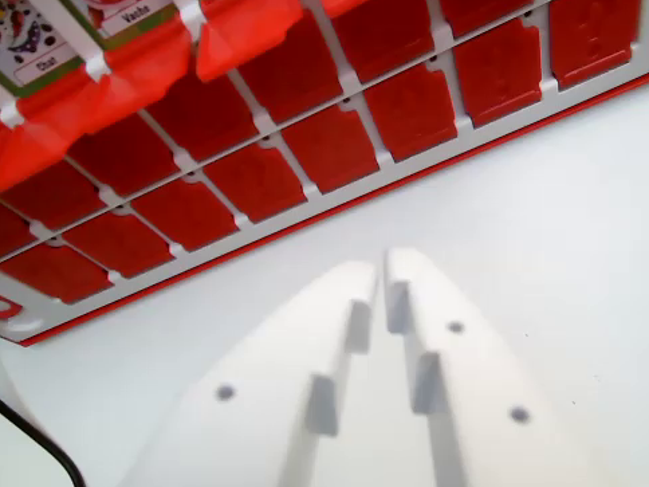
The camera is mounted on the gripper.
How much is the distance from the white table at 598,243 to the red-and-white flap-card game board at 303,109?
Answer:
12.8 centimetres.
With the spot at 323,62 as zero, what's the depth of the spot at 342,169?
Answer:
3.6 centimetres.
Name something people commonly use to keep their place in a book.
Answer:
A bookmark.
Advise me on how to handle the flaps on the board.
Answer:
Push each flap gently from its free edge so that it turns on its hinge without bending or snapping.
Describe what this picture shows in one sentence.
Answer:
A white two-fingered gripper is held over a white surface, with a red game board with rows of flaps and a couple of illustrated cards in front of it.
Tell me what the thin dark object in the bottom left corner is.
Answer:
It looks like a black cable.
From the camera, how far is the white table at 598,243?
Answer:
18.3 centimetres.
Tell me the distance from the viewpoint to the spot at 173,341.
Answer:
22.4 centimetres.
